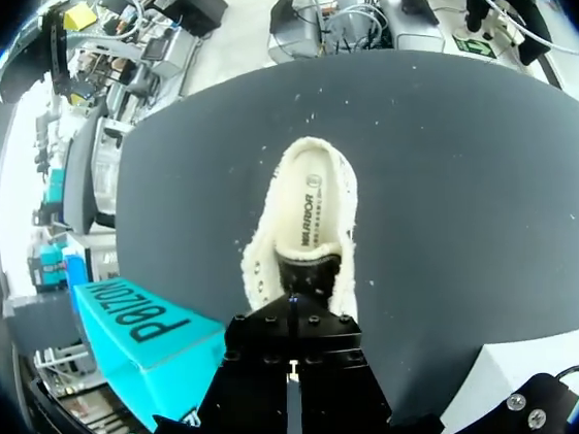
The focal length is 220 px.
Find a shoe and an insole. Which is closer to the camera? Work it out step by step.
Shoe: at (289, 262), depth ≈ 16.1 cm
Insole: at (308, 195), depth ≈ 21.3 cm
Comparison: 16.1 < 21.3
Answer: shoe
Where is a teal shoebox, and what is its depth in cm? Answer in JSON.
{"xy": [158, 352], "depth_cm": 19.2}
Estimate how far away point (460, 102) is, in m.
0.17
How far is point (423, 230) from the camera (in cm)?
19.4
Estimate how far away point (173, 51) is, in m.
1.17
